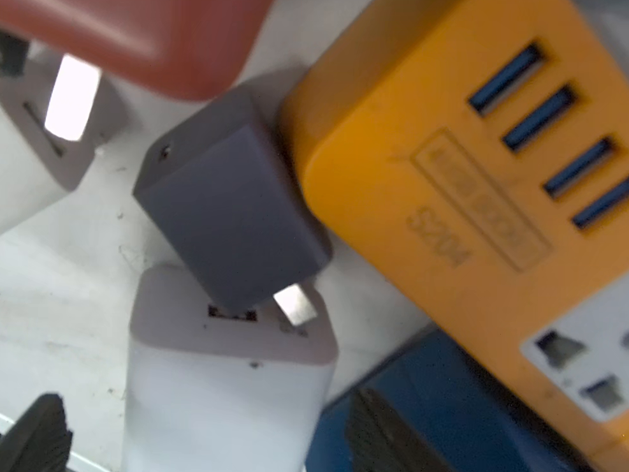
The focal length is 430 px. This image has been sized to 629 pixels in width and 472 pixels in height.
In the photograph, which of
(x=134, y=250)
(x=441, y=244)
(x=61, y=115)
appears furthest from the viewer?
(x=134, y=250)

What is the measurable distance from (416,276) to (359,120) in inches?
1.30

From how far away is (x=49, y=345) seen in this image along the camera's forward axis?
4.79 inches

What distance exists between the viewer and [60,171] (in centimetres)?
7.5

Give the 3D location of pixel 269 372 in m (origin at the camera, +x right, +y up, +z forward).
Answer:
(-0.011, -0.028, 0.101)

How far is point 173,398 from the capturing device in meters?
0.10

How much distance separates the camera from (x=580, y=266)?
0.10 meters

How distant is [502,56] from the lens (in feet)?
0.24

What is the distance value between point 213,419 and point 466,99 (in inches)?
3.29

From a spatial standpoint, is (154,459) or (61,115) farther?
(154,459)

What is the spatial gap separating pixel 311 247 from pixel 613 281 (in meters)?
0.06

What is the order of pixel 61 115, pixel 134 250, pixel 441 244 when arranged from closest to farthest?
pixel 61 115 → pixel 441 244 → pixel 134 250

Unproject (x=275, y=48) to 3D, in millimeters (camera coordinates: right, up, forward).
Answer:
(-9, 39, 92)

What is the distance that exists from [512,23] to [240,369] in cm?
7.9

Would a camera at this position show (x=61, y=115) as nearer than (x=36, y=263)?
Yes

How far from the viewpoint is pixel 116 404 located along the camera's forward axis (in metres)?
0.14

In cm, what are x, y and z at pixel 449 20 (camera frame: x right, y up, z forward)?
(2.0, 3.1, 6.8)

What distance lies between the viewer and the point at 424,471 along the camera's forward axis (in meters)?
0.08

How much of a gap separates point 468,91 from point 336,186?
0.98 inches

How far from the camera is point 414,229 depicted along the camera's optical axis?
0.09 metres

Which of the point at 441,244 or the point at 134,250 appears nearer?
the point at 441,244

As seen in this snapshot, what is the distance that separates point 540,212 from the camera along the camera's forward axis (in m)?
0.09

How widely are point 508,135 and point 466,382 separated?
68 millimetres
